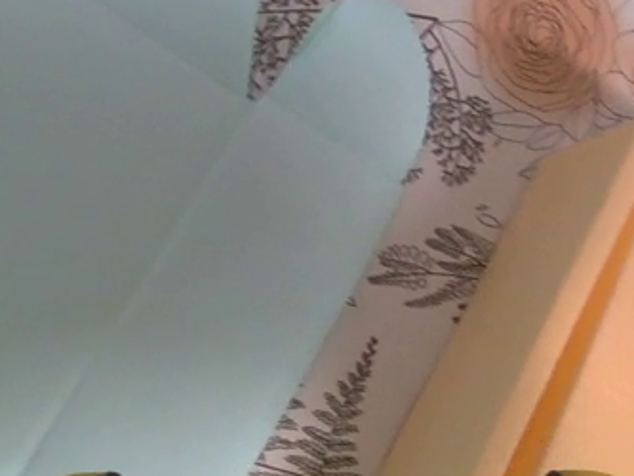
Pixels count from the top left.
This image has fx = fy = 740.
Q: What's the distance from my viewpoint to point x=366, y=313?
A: ~16.7cm
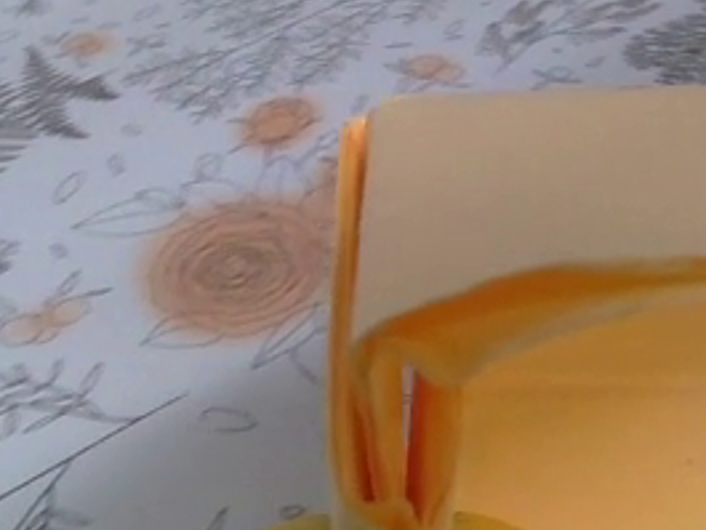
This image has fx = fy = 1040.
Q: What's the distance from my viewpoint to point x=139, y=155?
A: ~26.6cm
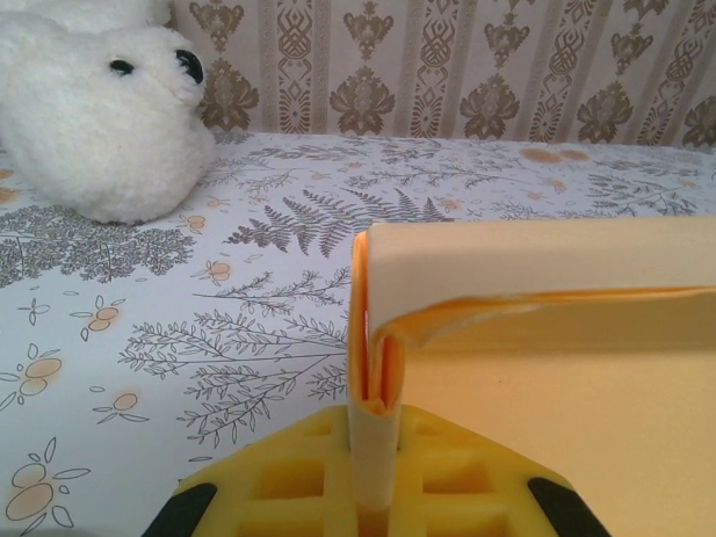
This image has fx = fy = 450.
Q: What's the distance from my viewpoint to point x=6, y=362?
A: ~19.2cm
